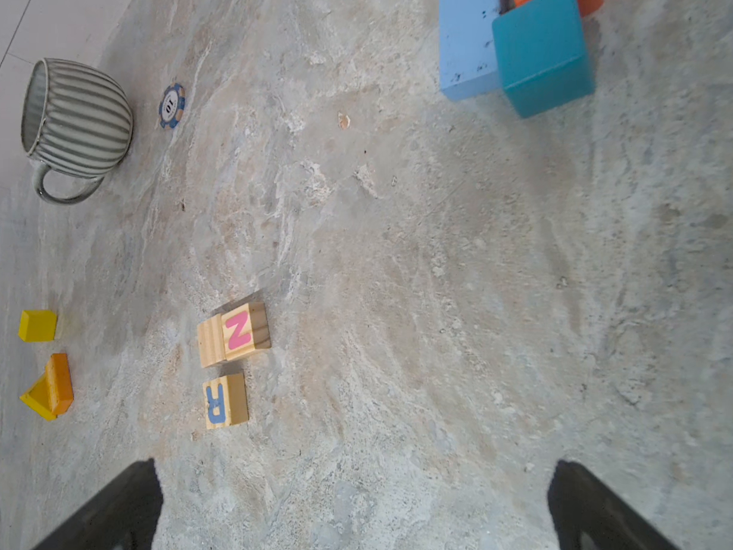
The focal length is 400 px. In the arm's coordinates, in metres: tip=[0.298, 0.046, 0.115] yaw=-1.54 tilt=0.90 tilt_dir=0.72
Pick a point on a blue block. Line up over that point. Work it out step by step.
Blue block: pixel (540, 48)
Going straight down, the gripper lands at: (495, 416)
Error right in the image ≈ 0.036 m
Error up in the image ≈ 0.131 m
Image right, in the arm's axes = (cos(yaw), sin(yaw)) = (cos(-1.54), sin(-1.54)) = (0.031, -1.000)
Image up, in the arm's axes = (-sin(yaw), cos(yaw)) = (1.000, 0.031)
Move = error right × image right + error up × image up = 0.036 × (0.031, -1.000) + 0.131 × (1.000, 0.031) = (0.132, -0.032) m
New position = tip + move = (0.298, 0.046) + (0.132, -0.032) = (0.430, 0.014) m
Distance to move = √(0.132² + (-0.032)²) = 0.136 m
Already lined up (within 0.02 m)? 0.136 ≥ 0.02, so no
